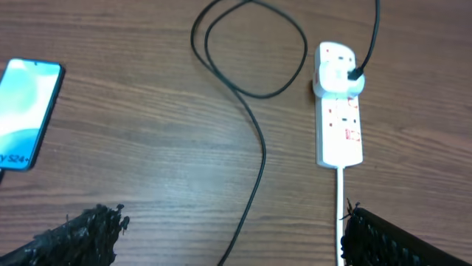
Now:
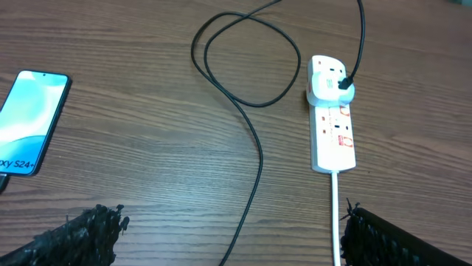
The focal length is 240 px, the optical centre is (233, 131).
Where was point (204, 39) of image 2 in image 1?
[205, 25]
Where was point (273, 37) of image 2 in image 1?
[279, 22]
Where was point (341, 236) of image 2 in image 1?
[342, 234]
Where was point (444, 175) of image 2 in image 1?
[454, 170]
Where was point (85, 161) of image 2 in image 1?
[82, 155]
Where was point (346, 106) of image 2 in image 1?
[354, 98]
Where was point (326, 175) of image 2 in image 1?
[331, 170]
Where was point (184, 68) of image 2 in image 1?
[183, 56]
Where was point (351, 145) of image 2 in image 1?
[358, 140]
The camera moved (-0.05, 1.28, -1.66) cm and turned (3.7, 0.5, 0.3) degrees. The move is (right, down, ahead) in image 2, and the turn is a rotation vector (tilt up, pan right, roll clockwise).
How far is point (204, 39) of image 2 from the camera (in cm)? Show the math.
Match in image 1: (205, 25)
Lens distortion: small
Corrected for the turn = (205, 25) rotated by (-3.7, -0.5, -0.3) degrees = (203, 43)
Shift in y = 43 - 39 = 4 px, too small to triangulate
Depth by eye ≈ 43.6 cm
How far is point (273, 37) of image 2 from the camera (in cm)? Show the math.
Match in image 1: (279, 22)
Lens distortion: small
Corrected for the turn = (279, 22) rotated by (-3.7, -0.5, -0.3) degrees = (275, 40)
Shift in y = 40 - 37 = 3 px, too small to triangulate
Depth by eye ≈ 45.7 cm
